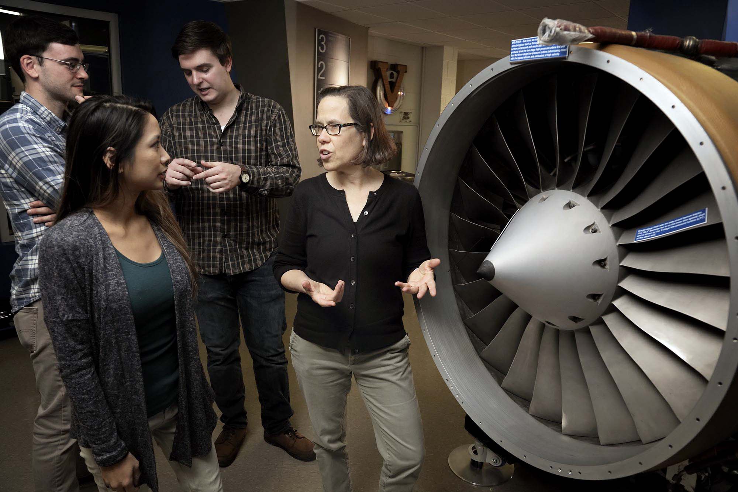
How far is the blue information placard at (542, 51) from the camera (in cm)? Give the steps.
Edge pixels: (509, 52), (569, 46)
Actual span ≈ 13.3 cm
Span in the image = √((569 - 509)² + (52 - 46)²) = 60 px
Focal length ≈ 530 px
Distance = focal length × actual span / span in the image = 530 × 13.3 / 60 = 117.5 cm
